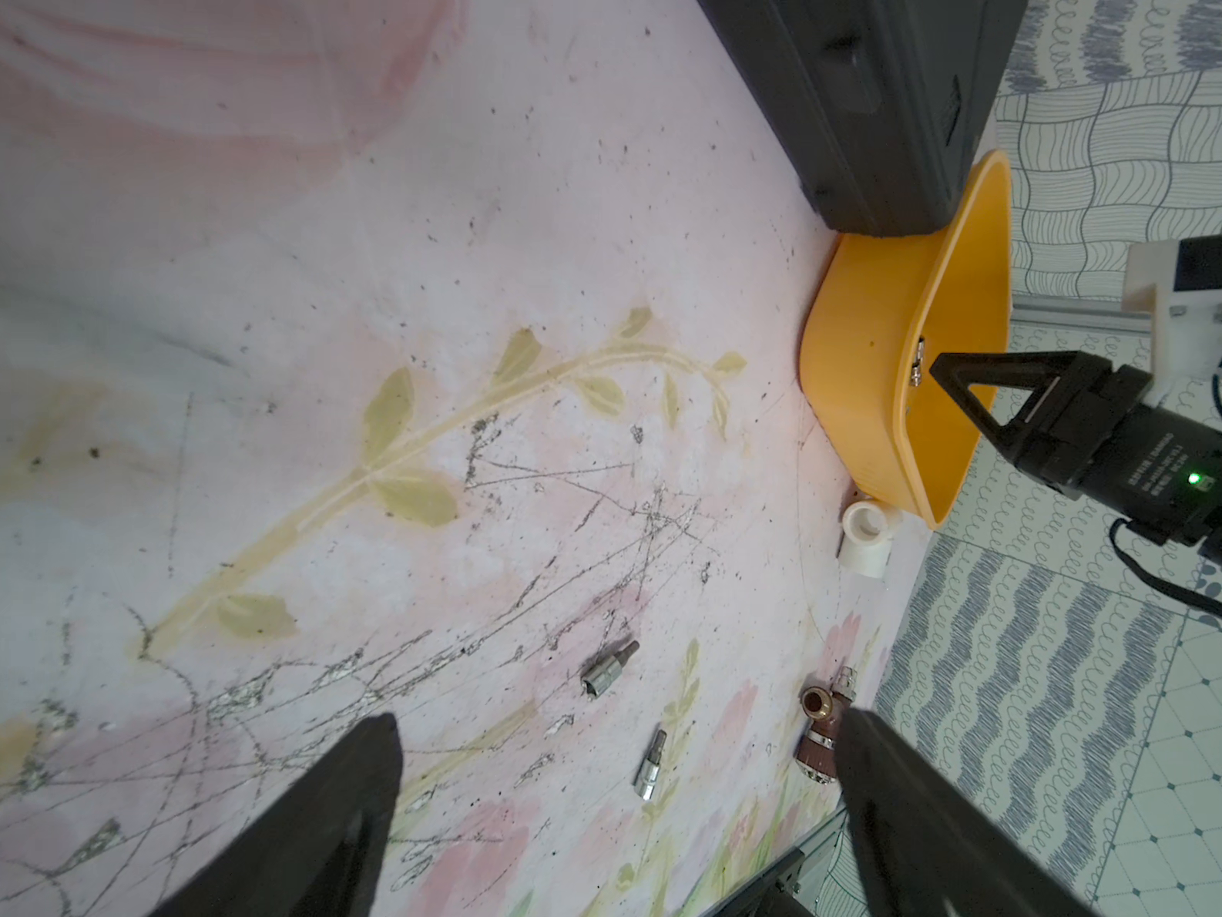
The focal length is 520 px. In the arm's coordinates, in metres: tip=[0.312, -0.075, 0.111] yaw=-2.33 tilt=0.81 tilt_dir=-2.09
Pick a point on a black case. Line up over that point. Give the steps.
Black case: pixel (871, 78)
Where the gripper would land: (397, 560)
Error right in the image ≈ 0.157 m
Error up in the image ≈ 0.139 m
Image right, in the arm's axes = (cos(yaw), sin(yaw)) = (cos(-2.33), sin(-2.33)) = (-0.688, -0.725)
Image up, in the arm's axes = (-sin(yaw), cos(yaw)) = (0.725, -0.688)
Move = error right · image right + error up · image up = 0.157 · (-0.688, -0.725) + 0.139 · (0.725, -0.688) = (-0.007, -0.209) m
Target = tip + move = (0.312, -0.075) + (-0.007, -0.209) = (0.305, -0.284) m
Distance to move = √((-0.007)² + (-0.209)²) = 0.209 m
Lined up to begin with (within 0.02 m)? 0.209 ≥ 0.02, so no
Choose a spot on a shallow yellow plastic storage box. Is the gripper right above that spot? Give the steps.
Shallow yellow plastic storage box: pixel (917, 287)
Where the gripper would land: (397, 560)
Error right in the image ≈ 0.240 m
Error up in the image ≈ 0.073 m
Image right, in the arm's axes = (cos(yaw), sin(yaw)) = (cos(-2.33), sin(-2.33)) = (-0.688, -0.725)
Image up, in the arm's axes = (-sin(yaw), cos(yaw)) = (0.725, -0.688)
Move = error right · image right + error up · image up = 0.240 · (-0.688, -0.725) + 0.073 · (0.725, -0.688) = (-0.112, -0.224) m
Target = tip + move = (0.312, -0.075) + (-0.112, -0.224) = (0.200, -0.299) m
Distance to move = √((-0.112)² + (-0.224)²) = 0.250 m
Lined up (within 0.02 m)? 0.250 ≥ 0.02, so no
